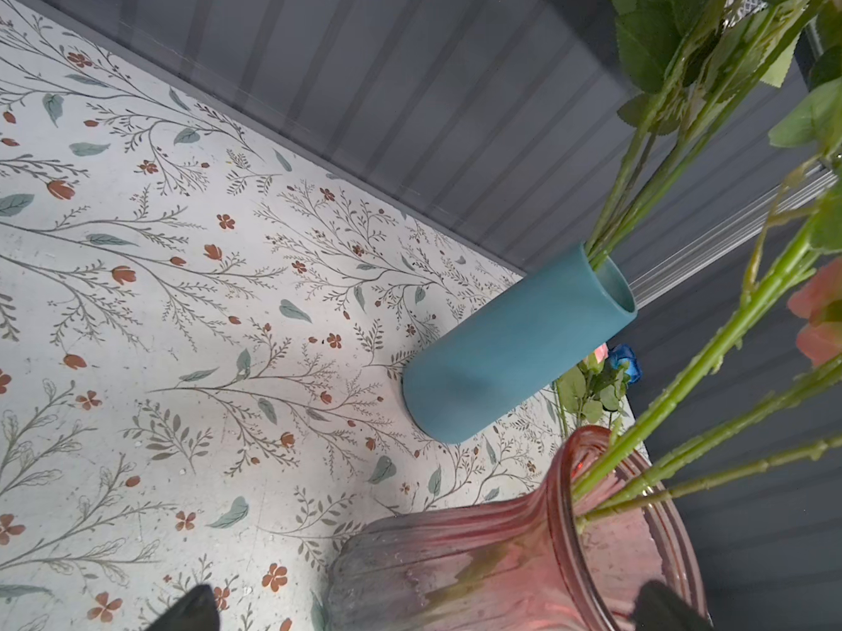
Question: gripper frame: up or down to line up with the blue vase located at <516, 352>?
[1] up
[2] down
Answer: [2] down

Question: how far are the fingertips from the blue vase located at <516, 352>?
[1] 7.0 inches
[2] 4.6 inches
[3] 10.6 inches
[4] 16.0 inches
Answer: [3] 10.6 inches

